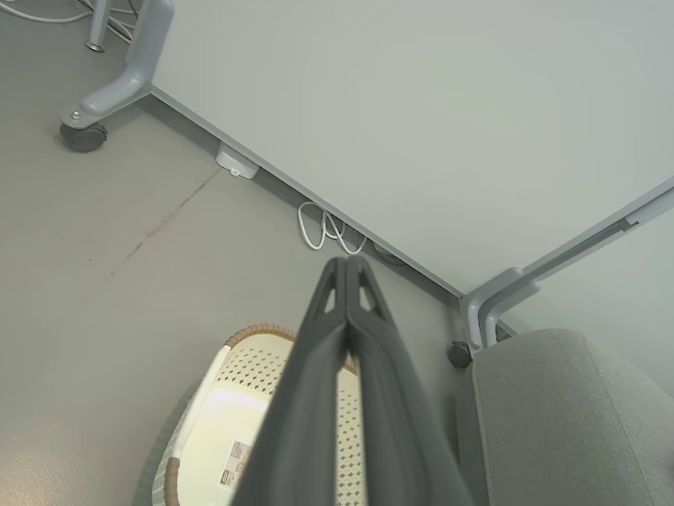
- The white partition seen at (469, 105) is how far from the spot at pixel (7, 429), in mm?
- 805 mm
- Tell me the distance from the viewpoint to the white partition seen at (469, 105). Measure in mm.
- 624 mm
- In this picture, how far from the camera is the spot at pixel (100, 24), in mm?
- 752 mm
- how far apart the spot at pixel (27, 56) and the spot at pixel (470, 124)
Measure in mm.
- 874 mm
